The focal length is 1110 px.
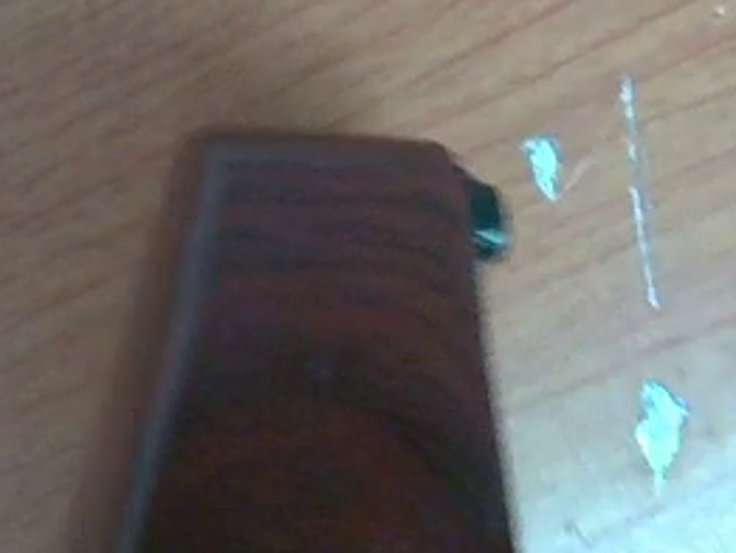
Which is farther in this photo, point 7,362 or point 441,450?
point 7,362

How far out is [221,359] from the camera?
0.305 feet

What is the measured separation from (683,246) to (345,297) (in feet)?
0.220

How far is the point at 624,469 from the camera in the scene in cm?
15.5

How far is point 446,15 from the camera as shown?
14.1cm

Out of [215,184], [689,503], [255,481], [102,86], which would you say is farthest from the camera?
[689,503]

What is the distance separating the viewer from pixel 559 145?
0.147 metres

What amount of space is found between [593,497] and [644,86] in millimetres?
54

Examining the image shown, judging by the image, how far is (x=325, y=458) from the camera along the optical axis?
8.7cm

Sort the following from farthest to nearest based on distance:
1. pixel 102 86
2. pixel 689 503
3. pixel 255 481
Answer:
pixel 689 503 > pixel 102 86 > pixel 255 481

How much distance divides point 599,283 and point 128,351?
6.2 centimetres

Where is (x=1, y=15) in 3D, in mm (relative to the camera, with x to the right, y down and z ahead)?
(-46, -33, 133)

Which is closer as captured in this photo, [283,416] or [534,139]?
[283,416]

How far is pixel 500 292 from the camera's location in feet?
0.488

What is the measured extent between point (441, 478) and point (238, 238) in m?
0.030

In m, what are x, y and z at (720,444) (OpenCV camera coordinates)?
(0.045, 0.022, 0.157)

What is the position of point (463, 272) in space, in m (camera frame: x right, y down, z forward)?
(0.009, 0.000, 0.108)

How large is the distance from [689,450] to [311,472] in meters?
0.084

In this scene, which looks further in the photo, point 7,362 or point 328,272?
point 7,362

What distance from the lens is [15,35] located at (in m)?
0.134

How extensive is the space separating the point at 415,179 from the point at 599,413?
0.055 meters

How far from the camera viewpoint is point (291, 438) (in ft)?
0.289

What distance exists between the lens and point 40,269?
139 millimetres
